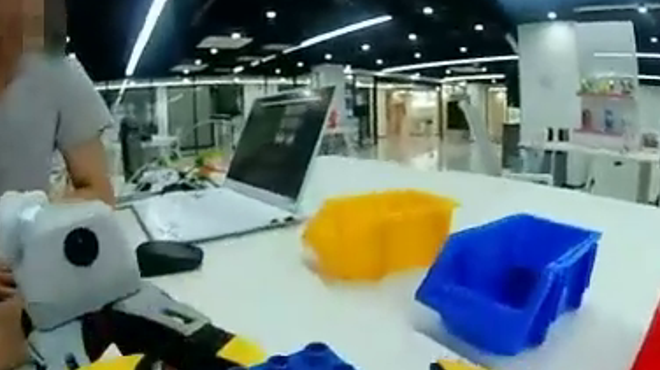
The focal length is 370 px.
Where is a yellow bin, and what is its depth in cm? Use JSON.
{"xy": [369, 235], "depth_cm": 39.0}
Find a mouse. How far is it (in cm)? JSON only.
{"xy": [158, 256], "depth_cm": 42.9}
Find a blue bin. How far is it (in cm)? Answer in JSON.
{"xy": [504, 276], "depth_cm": 34.4}
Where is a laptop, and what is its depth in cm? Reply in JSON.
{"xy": [258, 195], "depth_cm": 74.4}
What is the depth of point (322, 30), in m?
4.881
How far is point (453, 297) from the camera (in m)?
0.274
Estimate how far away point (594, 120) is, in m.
2.696
